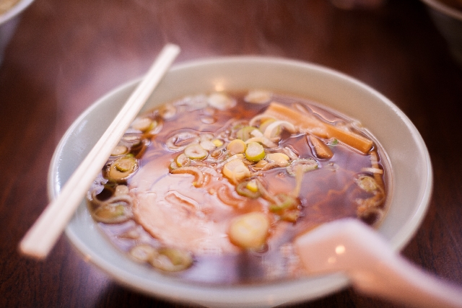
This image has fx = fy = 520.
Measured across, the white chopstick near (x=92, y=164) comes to 1 cm.
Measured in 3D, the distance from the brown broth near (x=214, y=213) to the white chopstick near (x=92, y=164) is 7 cm.
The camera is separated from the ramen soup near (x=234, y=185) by 31 cm.
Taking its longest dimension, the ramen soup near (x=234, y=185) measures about 18 cm.
